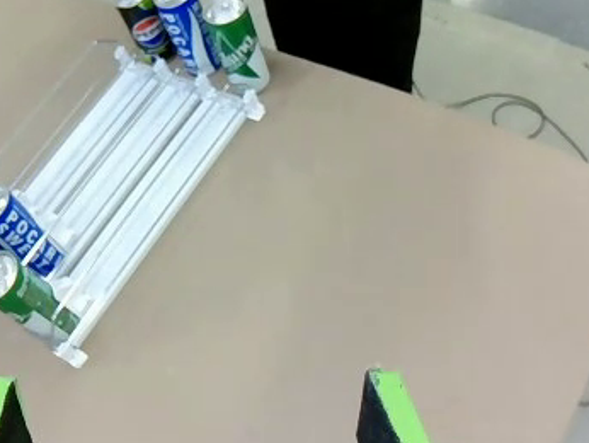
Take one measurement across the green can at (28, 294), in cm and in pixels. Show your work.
Actual size: about 4.9 cm
Endpoints: (10, 316), (42, 278)
Size in pixels = sqrt((42 - 10)^2 + (316 - 278)^2) = 50 px
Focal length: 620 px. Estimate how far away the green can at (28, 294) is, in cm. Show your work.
Distance from the camera = focal length * actual size / size in pixels = 620 * 4.9 / 50 = 60.8 cm
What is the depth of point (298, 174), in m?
0.69
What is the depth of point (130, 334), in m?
0.65
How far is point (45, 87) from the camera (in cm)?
91.2
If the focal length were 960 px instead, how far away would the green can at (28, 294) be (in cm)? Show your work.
Distance from the camera = focal length * actual size / size in pixels = 960 * 4.9 / 50 = 94.1 cm
